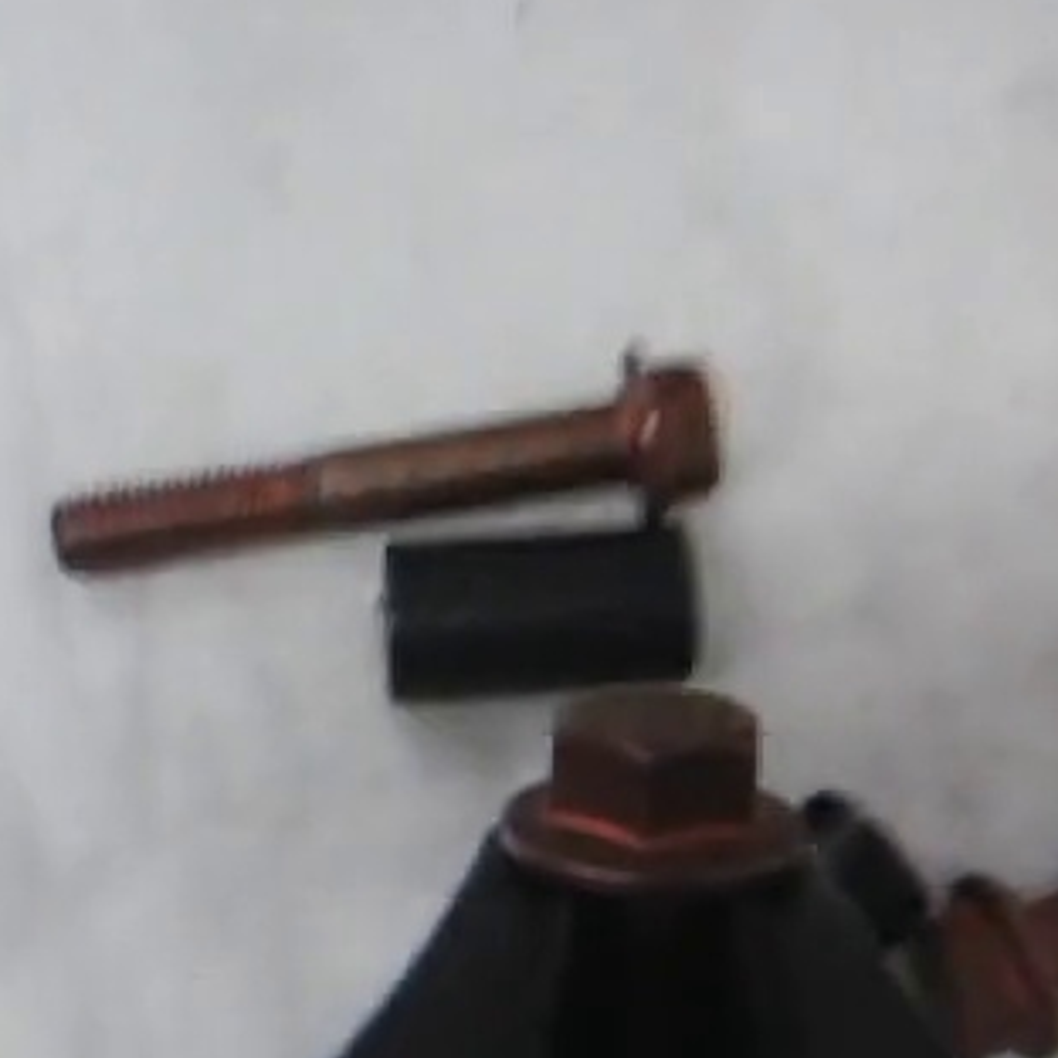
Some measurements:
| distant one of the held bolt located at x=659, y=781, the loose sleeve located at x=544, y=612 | the loose sleeve |
